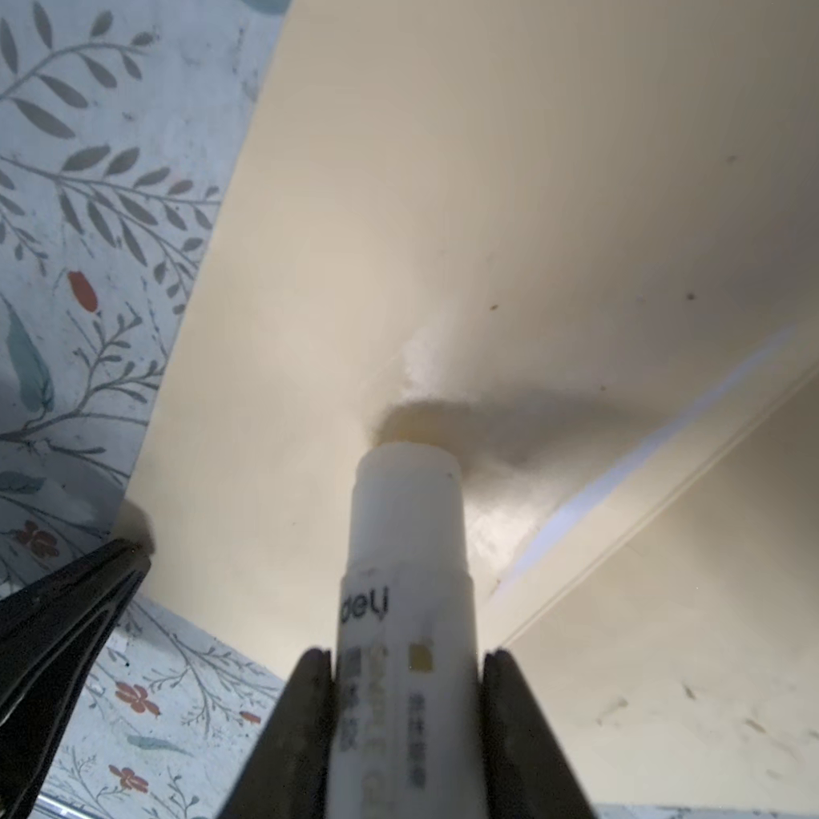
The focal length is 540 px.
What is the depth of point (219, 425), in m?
0.136
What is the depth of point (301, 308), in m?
0.116
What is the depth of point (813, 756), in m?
0.141
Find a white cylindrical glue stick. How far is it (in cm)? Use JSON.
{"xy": [408, 773], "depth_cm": 7.3}
